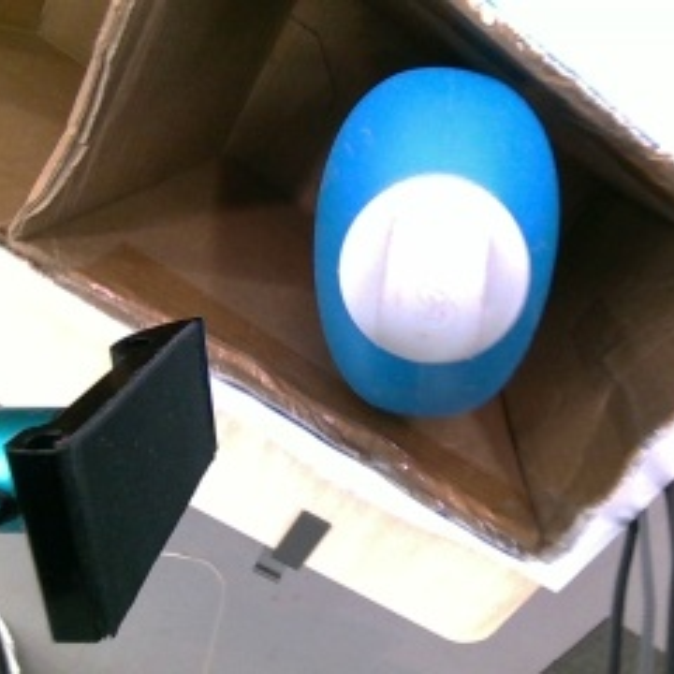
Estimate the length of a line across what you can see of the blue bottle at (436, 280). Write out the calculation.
True size ≈ 7.8 cm
Edges: (436, 68), (436, 414)
Apparent size = 414 − 68 = 346 px
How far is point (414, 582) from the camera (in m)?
0.391
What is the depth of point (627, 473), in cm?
15.3
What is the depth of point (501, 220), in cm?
10.0
